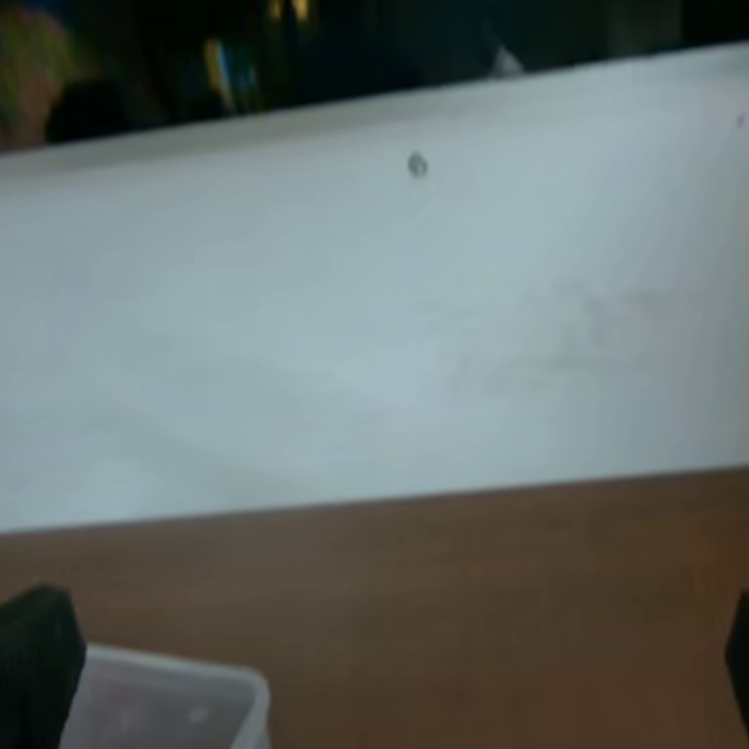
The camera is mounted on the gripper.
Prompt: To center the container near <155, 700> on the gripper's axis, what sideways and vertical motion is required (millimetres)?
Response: left: 146, down: 267

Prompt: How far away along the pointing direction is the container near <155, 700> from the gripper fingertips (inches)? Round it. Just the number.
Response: 8

